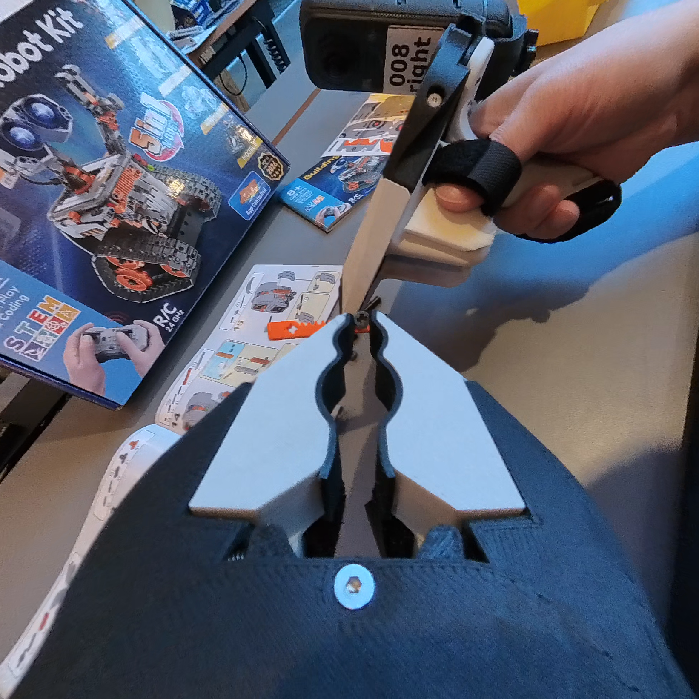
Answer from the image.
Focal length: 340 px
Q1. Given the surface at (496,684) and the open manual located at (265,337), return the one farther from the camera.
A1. open manual located at (265,337)

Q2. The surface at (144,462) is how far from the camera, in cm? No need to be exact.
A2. 27

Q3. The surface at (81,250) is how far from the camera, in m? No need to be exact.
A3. 0.29

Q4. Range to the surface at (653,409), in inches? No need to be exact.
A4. 6

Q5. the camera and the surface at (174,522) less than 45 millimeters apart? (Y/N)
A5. N

